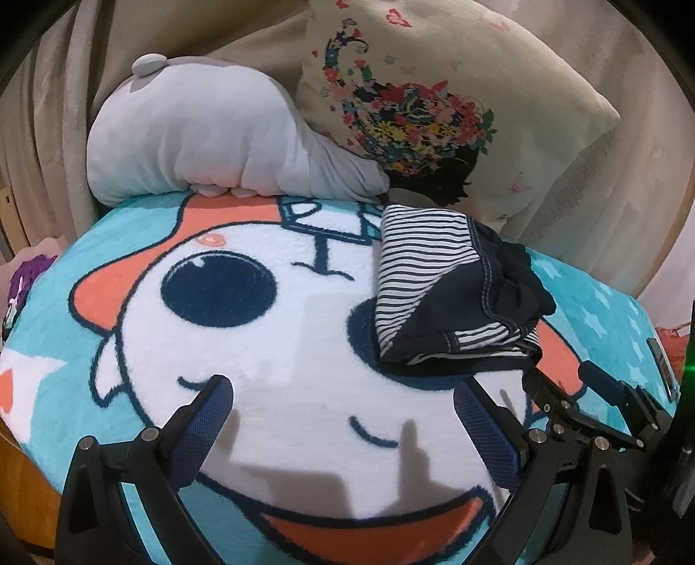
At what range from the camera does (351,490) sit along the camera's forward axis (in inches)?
4.75

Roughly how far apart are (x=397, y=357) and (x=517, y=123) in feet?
0.847

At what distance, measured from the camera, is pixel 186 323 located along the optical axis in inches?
7.02

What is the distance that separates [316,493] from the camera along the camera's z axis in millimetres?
118

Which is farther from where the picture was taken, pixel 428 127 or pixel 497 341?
pixel 428 127

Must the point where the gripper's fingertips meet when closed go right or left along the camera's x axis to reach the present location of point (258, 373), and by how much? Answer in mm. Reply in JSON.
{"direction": "left", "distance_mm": 56}

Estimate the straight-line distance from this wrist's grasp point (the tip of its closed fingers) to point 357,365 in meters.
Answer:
0.052

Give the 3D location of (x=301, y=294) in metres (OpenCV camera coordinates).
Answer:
(-0.035, -0.004, 0.220)

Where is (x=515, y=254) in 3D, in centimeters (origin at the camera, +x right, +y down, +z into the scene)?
(17.1, -4.4, 22.4)

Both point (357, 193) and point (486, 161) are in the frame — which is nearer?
point (486, 161)

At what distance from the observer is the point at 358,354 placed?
18.7 cm

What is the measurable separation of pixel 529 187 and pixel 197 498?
1.431ft

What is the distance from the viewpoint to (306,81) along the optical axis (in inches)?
9.20

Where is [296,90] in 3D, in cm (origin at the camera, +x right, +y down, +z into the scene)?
(-6.2, -26.9, 26.3)

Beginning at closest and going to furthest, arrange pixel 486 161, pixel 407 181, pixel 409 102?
1. pixel 409 102
2. pixel 486 161
3. pixel 407 181

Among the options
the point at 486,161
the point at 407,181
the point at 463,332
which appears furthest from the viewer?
the point at 407,181

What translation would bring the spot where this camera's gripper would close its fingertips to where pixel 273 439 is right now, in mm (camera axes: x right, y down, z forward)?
(-41, 47, 5)

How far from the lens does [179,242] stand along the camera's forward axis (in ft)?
0.795

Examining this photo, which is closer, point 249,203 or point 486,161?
point 486,161

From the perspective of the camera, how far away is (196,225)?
266mm

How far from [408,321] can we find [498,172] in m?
0.216

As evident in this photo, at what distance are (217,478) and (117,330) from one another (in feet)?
0.464

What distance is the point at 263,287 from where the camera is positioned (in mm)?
217

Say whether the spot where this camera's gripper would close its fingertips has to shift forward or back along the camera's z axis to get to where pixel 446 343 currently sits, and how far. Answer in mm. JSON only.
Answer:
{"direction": "forward", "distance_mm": 28}

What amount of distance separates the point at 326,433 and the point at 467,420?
3.29 inches

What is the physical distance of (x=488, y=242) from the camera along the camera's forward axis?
228 millimetres
